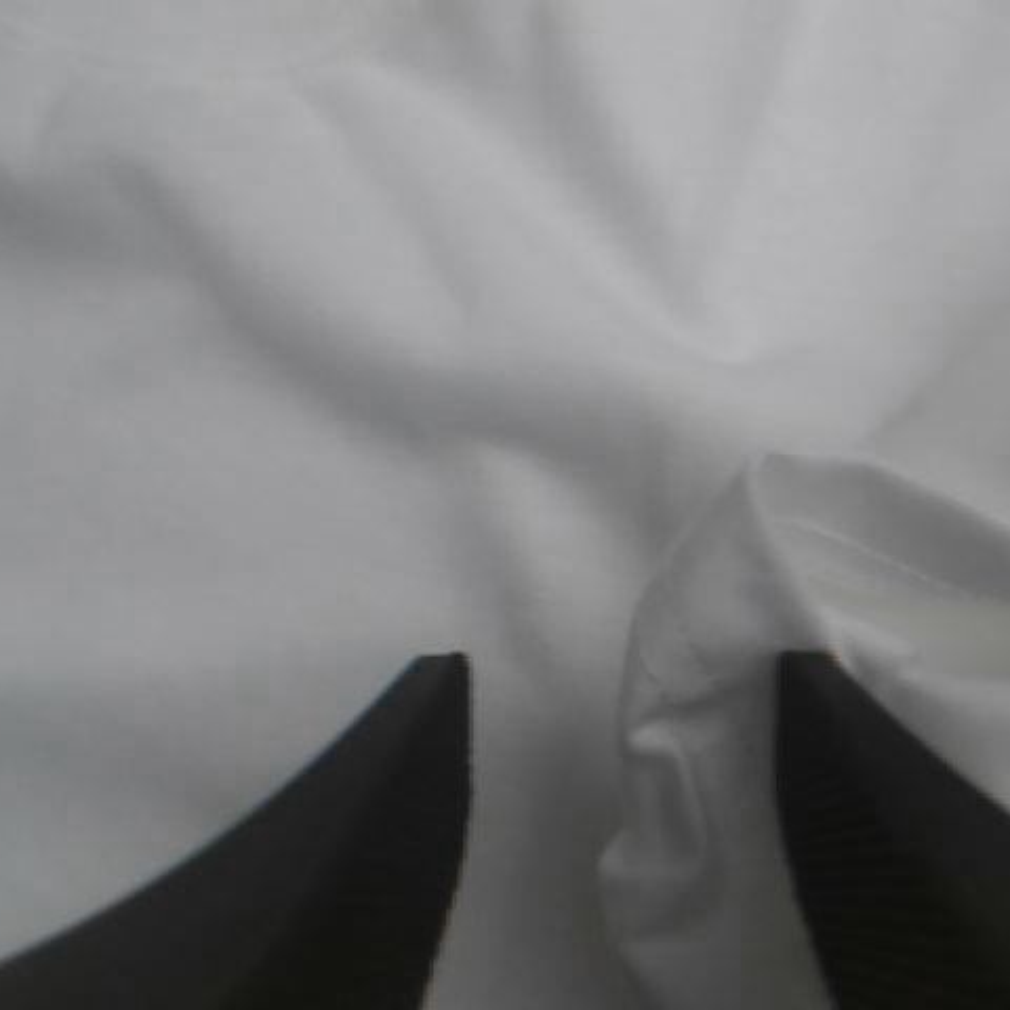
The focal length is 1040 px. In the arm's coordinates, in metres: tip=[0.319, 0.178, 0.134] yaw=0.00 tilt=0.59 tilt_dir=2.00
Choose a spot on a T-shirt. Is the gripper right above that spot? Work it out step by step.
T-shirt: at (249, 316)
Where the gripper would land: (639, 720)
Gap right in the image: about -0.084 m
Gap up in the image: about 0.069 m
Image right, in the arm's axes = (cos(yaw), sin(yaw)) = (cos(0.00), sin(0.00)) = (1.000, 0.000)
Image up, in the arm's axes = (-sin(yaw), cos(yaw)) = (0.000, 1.000)
Move = gap right * image right + gap up * image up = -0.084 * (1.000, 0.000) + 0.069 * (0.000, 1.000) = (-0.084, 0.069) m
Goal = tip + move = (0.319, 0.178) + (-0.084, 0.069) = (0.235, 0.247) m
Distance to move = sqrt((-0.084)^2 + 0.069^2) = 0.109 m
Lined up (within 0.02 m)? 0.109 >= 0.02, so no
